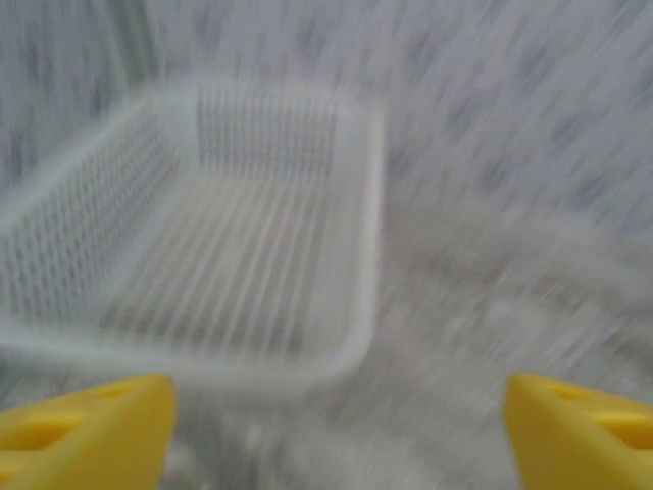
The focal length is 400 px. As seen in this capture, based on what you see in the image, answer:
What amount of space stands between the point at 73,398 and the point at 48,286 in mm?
272

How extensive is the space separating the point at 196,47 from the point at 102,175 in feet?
0.638

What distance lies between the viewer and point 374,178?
336 mm

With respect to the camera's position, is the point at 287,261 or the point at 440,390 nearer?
the point at 440,390

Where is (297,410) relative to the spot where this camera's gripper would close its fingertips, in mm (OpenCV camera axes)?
(-26, 86, 200)

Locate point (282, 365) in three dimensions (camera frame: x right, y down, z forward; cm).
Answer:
(-2.5, 6.1, 20.4)

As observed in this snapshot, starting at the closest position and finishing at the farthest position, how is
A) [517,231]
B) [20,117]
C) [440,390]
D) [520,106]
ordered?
[440,390]
[20,117]
[520,106]
[517,231]

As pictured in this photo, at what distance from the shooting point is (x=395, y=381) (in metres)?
0.315

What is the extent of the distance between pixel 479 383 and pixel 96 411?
30.5cm

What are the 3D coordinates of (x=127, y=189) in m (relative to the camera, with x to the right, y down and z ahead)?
(-0.200, -0.055, 0.390)

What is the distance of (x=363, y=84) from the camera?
444 millimetres

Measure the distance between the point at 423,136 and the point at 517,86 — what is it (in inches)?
4.31

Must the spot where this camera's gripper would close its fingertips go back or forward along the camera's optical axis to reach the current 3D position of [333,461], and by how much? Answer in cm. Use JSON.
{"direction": "forward", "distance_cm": 17.6}

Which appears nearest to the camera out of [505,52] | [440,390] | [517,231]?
[440,390]

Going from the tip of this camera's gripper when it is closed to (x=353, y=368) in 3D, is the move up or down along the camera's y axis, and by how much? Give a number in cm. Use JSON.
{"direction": "down", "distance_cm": 2.8}

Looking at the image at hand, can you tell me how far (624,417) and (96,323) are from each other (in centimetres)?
36.0

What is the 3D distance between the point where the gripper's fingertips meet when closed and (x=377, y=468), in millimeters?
211

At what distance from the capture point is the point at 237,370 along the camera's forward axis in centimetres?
20.2

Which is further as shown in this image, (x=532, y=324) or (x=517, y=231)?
(x=517, y=231)

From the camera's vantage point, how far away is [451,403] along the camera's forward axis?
30.4 centimetres

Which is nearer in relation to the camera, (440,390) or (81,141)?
(440,390)

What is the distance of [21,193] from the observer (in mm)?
286

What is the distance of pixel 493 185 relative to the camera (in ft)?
1.632

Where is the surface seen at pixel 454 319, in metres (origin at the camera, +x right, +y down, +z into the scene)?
(0.112, 0.067, 0.364)

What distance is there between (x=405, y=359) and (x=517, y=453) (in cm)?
24.8

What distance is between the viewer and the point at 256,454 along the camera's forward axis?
27.0 cm

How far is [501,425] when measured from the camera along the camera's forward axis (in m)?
0.294
